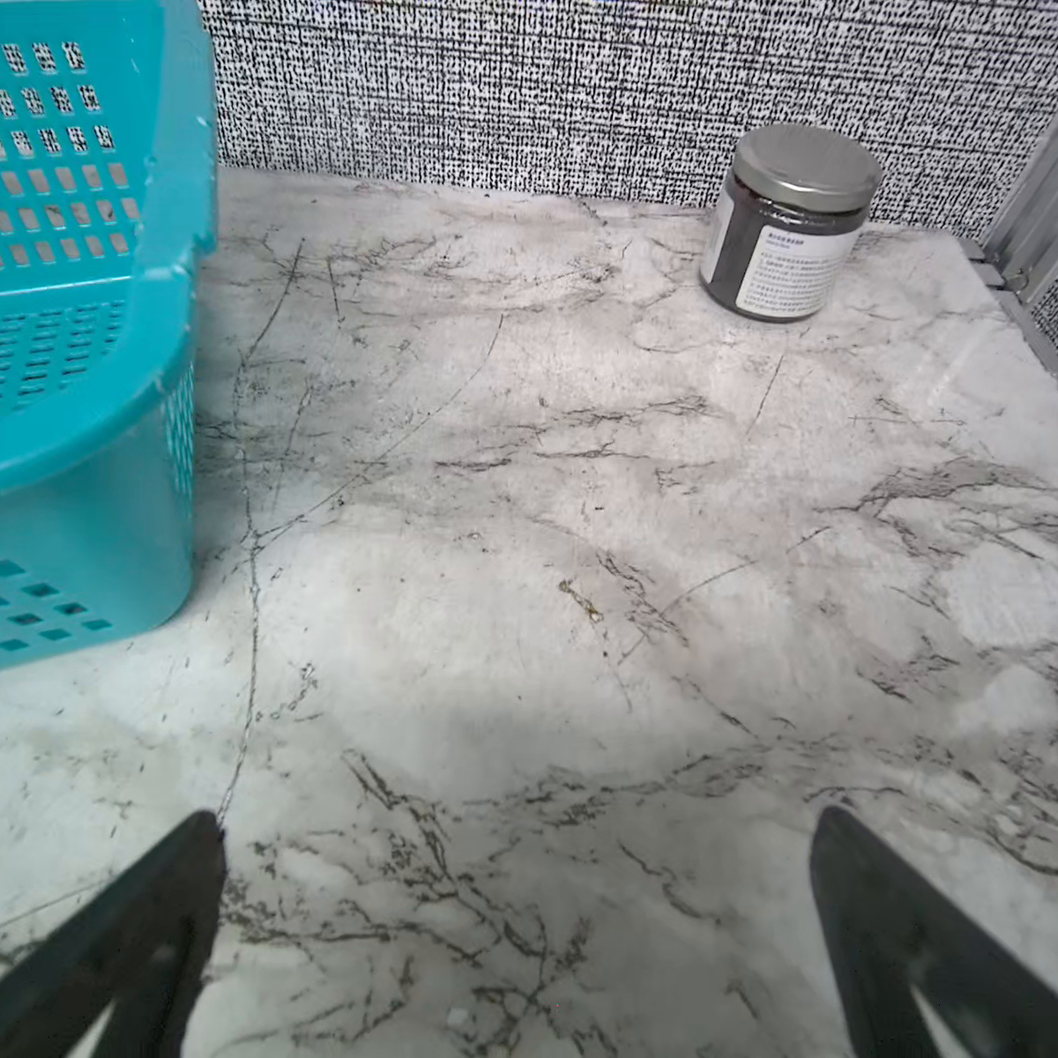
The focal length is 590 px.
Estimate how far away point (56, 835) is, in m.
0.154
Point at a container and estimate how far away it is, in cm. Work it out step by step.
Pixel: (801, 182)
Edges: (719, 198), (851, 245)
Apparent size = √((851 - 719)² + (245 - 198)²) = 140 px
True size ≈ 6.3 cm
Distance from the camera = focal length · true size / apparent size = 590 · 6.3 / 140 = 26.6 cm
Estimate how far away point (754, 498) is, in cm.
23.3
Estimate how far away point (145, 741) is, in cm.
16.8
